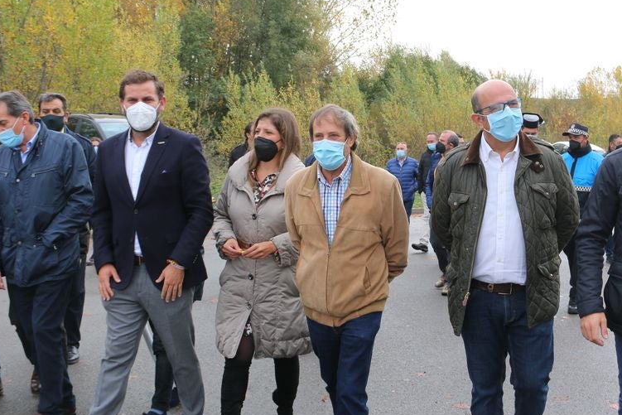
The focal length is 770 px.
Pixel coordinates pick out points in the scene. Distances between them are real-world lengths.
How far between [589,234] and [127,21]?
27299 millimetres

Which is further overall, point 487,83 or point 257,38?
point 257,38

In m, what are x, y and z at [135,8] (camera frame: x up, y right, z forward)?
(8.27, -7.32, 32.65)

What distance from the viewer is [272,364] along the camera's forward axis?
21.3 ft

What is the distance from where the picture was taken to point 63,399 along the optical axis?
4958 mm

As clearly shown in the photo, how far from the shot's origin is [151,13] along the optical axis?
3254 cm

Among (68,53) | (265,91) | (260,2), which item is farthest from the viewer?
(260,2)

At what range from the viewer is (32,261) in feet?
15.2

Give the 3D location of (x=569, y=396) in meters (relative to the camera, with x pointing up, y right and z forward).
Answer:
(-1.37, 1.88, 5.52)

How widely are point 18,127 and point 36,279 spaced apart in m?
0.96

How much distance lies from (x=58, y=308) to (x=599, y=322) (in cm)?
315

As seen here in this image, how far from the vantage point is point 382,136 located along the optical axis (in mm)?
34531

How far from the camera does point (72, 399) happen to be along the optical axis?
5104 mm

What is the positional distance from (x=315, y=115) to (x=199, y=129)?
26.0 metres

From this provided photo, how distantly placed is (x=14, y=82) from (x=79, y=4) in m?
2.70

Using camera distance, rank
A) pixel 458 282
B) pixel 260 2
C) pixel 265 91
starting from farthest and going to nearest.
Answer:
1. pixel 260 2
2. pixel 265 91
3. pixel 458 282

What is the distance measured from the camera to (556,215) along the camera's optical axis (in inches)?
149

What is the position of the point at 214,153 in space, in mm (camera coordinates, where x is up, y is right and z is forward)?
(2011, -3645, 29112)

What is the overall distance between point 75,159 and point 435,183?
2298mm

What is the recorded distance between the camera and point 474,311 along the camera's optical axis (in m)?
3.82

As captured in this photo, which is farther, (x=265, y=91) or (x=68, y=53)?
(x=265, y=91)

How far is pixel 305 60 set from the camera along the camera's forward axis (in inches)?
1364

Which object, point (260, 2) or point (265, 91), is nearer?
point (265, 91)
